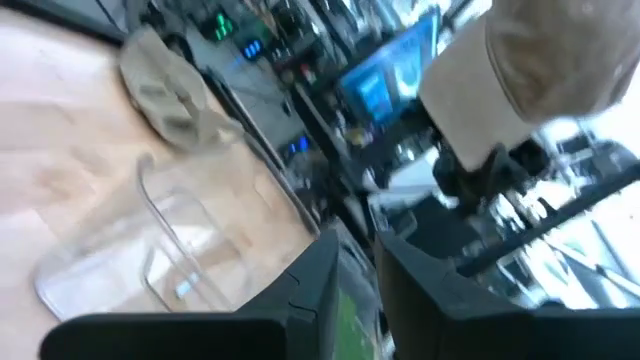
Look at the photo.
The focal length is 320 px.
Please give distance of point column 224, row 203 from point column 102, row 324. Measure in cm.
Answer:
The straight-line distance between point column 224, row 203 and point column 102, row 324 is 46.3cm.
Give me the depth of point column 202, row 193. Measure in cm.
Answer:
Point column 202, row 193 lies at roughly 44.5cm from the camera.
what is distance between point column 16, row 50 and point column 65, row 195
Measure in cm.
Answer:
Point column 16, row 50 and point column 65, row 195 sit about 16.1cm from each other.
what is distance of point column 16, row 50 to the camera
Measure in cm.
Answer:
Along the camera's viewing axis, point column 16, row 50 is 30.0cm out.
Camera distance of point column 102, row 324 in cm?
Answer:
Along the camera's viewing axis, point column 102, row 324 is 3.6cm out.
